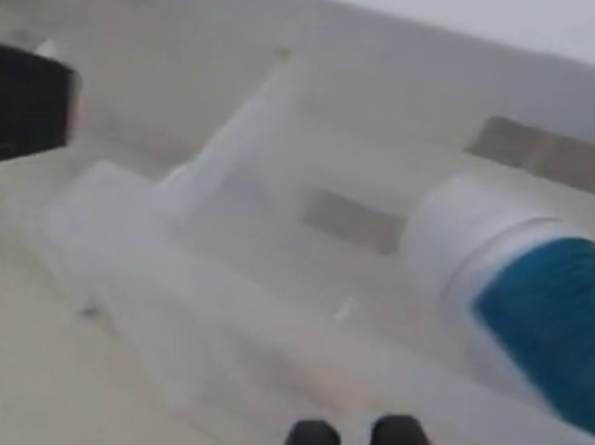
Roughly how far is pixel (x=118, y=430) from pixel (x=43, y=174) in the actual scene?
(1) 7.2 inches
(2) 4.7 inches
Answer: 2
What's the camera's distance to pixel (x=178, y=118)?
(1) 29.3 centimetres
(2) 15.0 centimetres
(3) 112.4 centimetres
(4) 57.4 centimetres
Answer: 1
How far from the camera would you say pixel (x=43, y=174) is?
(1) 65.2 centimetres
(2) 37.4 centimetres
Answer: 2
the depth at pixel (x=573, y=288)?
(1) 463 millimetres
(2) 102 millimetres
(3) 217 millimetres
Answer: 3
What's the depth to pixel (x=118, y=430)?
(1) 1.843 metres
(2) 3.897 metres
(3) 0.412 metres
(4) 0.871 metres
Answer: 3
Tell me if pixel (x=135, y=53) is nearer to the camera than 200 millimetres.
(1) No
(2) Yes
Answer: 1
